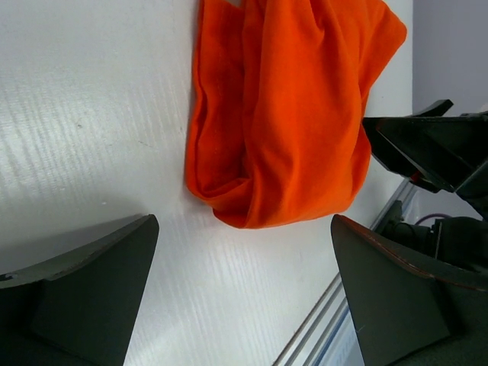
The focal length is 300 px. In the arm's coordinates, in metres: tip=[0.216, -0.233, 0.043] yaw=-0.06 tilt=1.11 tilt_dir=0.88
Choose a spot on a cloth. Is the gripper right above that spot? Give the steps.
Cloth: at (287, 70)
Spot straight below the gripper: (185, 212)
Error right in the picture ≈ 0.038 m
Error up in the picture ≈ 0.080 m
Picture right, in the arm's axes = (cos(yaw), sin(yaw)) = (cos(-0.06), sin(-0.06)) = (0.998, -0.060)
Picture up, in the arm's axes = (-sin(yaw), cos(yaw)) = (0.060, 0.998)
Move = error right * picture right + error up * picture up = 0.038 * (0.998, -0.060) + 0.080 * (0.060, 0.998) = (0.043, 0.078) m
New position = tip + move = (0.216, -0.233) + (0.043, 0.078) = (0.259, -0.155) m
Length of the move = sqrt(0.043^2 + 0.078^2) = 0.089 m
Lined up (within 0.02 m)? 0.089 >= 0.02, so no
